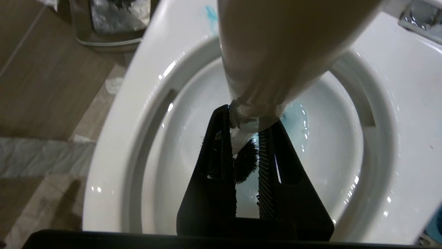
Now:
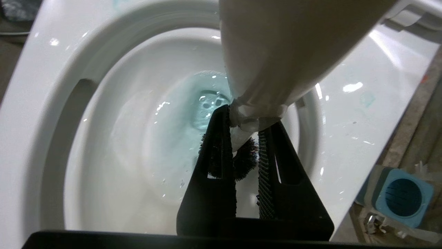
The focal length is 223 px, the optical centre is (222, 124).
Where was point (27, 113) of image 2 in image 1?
[130, 118]
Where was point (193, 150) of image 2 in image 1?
hidden
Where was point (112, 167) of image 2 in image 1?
[178, 170]
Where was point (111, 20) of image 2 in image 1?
[205, 40]
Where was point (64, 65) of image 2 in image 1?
[163, 78]
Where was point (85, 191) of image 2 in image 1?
[157, 190]
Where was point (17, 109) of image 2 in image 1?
[122, 114]
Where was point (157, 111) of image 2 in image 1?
hidden
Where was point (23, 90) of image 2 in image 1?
[129, 98]
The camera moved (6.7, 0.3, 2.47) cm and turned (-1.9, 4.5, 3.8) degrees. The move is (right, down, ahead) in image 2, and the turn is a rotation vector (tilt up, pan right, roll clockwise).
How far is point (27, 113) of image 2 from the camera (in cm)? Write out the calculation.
In image 1: (130, 118)
Lens distortion: small
Corrected for the turn = (130, 118) rotated by (1.9, -4.5, -3.8) degrees = (108, 117)
Disparity in x = 108 - 27 = 81 px
Pixels from centre = 108 - 222 = -114 px
Depth = (focal length × move right - pixels from centre × move ahead) / disparity = (223 × 6.7 - (-114) × 2.47) / 81 = (1494.1 - (-281.58)) / 81 = 1775.68 / 81 = 21.9 cm
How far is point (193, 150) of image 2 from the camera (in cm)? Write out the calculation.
In image 1: hidden, so can't triangulate
Estimated depth ≈ 38.9 cm
